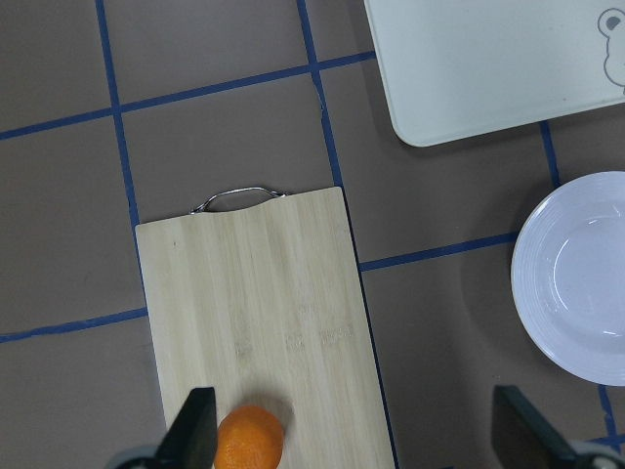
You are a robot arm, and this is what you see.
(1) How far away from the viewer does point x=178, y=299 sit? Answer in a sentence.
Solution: Point x=178, y=299 sits 20.2 in from the camera.
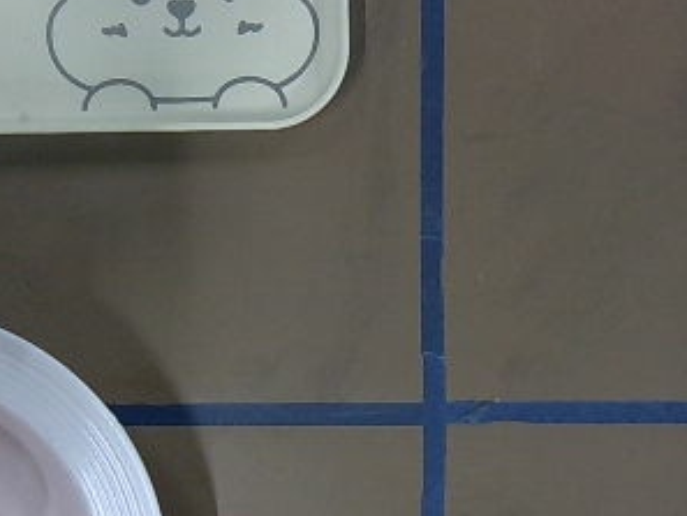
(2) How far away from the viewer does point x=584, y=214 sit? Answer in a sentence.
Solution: Point x=584, y=214 sits 18.5 in from the camera.
